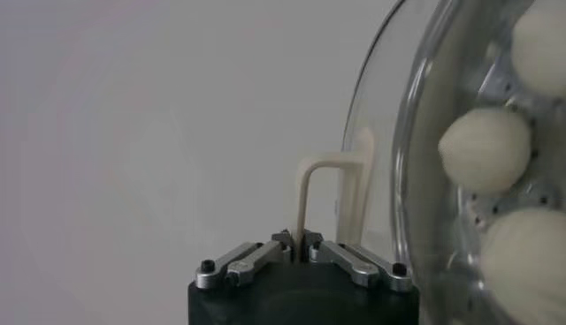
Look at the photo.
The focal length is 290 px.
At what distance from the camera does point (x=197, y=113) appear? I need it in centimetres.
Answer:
That's 46.1 centimetres.
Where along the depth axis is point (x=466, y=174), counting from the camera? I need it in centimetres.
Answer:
The depth is 23.1 centimetres.
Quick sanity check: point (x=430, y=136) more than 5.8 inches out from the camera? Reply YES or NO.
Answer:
YES
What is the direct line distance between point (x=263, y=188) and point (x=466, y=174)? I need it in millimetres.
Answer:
My estimate is 326 millimetres.
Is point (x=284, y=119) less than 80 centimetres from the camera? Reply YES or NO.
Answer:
YES
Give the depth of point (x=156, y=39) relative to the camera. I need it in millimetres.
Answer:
Close to 431 millimetres.
